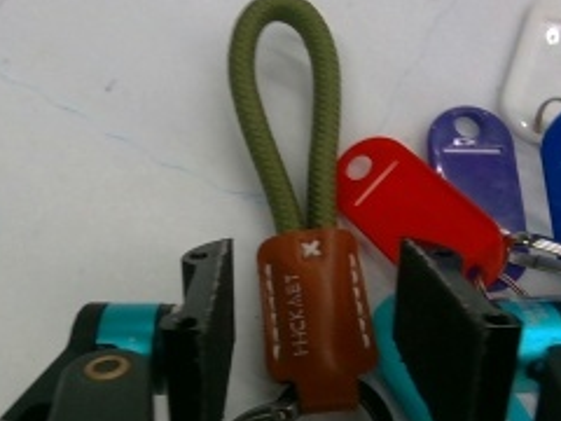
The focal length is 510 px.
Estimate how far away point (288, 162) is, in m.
0.134
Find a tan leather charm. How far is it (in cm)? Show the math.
Location: (321, 349)
Endpoints: (309, 229), (327, 411)
Span in pixels = sqrt((327 - 309)**2 + (411 - 229)**2) = 183 px
Actual span ~ 4.0 cm
Depth = focal length * actual span / span in pixels = 510 * 4.0 / 183 = 11.1 cm
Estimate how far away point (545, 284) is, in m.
0.116
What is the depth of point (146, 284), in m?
0.129
